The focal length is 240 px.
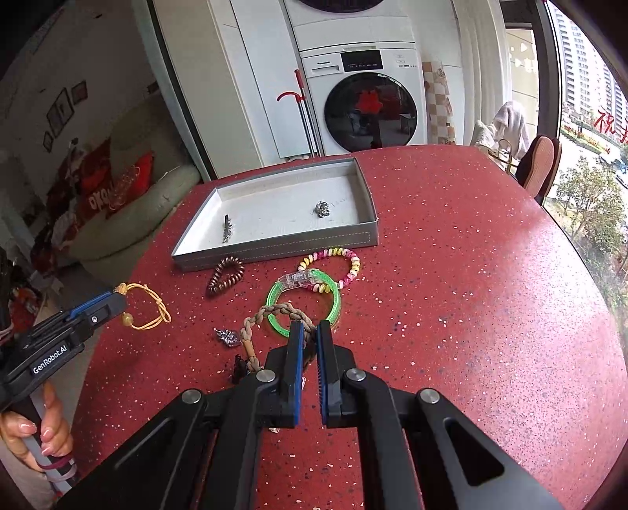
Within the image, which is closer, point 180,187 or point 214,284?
point 214,284

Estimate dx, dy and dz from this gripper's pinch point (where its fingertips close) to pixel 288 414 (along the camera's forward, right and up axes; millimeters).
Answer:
(-69, -6, -6)

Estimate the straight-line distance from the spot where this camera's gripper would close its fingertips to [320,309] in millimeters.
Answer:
117

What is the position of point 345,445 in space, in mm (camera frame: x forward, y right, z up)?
(148, 30, -138)

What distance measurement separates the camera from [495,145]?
574mm

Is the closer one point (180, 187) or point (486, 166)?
point (486, 166)

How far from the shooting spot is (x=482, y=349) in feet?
0.549

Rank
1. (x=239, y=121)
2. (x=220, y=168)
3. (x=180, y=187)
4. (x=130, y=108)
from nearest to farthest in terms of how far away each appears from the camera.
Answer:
(x=239, y=121) → (x=180, y=187) → (x=220, y=168) → (x=130, y=108)

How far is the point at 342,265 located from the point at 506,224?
256 mm

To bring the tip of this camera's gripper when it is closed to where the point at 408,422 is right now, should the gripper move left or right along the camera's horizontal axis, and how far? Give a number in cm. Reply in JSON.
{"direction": "right", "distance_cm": 3.0}

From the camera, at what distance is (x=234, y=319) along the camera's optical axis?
26.1 centimetres

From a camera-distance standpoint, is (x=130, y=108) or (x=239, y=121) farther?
(x=130, y=108)

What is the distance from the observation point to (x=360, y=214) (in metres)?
0.334

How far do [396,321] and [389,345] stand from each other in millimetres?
26

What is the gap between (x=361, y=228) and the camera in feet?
0.885

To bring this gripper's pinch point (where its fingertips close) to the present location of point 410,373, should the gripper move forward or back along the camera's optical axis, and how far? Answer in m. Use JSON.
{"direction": "forward", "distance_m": 0.048}

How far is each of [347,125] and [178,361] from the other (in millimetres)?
1289

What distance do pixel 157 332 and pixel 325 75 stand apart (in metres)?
1.264

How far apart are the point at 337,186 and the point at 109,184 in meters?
1.918

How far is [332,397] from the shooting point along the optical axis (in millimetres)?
66

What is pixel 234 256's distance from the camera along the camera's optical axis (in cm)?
31.1

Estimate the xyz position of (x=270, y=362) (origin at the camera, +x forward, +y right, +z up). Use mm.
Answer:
(85, -14, -35)

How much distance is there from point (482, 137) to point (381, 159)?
0.519m

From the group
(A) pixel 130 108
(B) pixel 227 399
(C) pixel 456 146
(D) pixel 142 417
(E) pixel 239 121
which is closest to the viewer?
(B) pixel 227 399

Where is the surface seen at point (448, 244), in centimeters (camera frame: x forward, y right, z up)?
(26.3, 17.5, 3.0)

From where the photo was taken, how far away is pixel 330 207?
1.187ft

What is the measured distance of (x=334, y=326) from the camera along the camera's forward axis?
0.748ft
